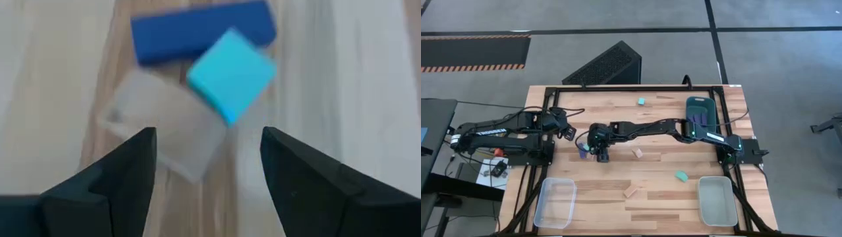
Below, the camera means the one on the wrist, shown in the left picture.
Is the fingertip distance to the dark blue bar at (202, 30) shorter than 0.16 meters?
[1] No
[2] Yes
2
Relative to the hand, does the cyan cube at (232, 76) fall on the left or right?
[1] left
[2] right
2
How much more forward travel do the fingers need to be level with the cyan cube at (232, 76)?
0.030 meters
